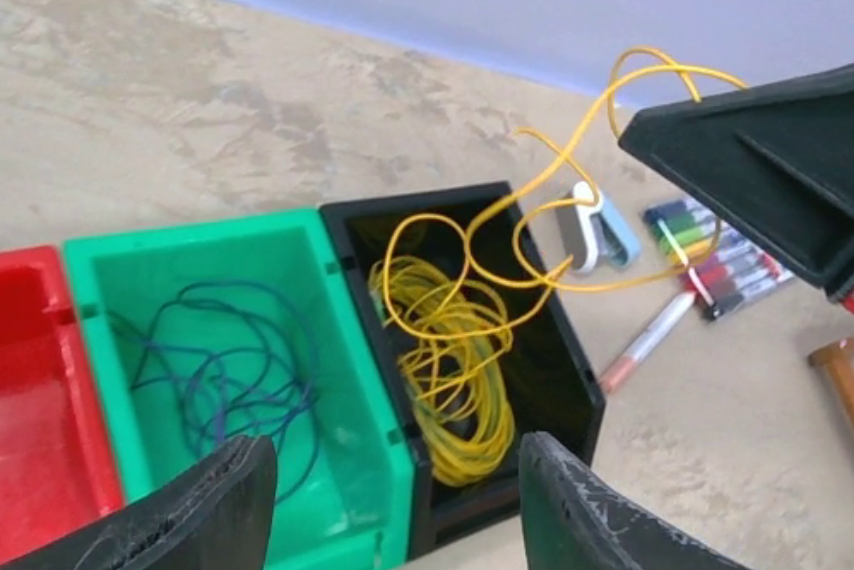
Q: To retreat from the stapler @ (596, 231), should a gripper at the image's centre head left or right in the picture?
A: left
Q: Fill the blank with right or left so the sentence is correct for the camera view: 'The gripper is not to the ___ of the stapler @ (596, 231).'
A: right
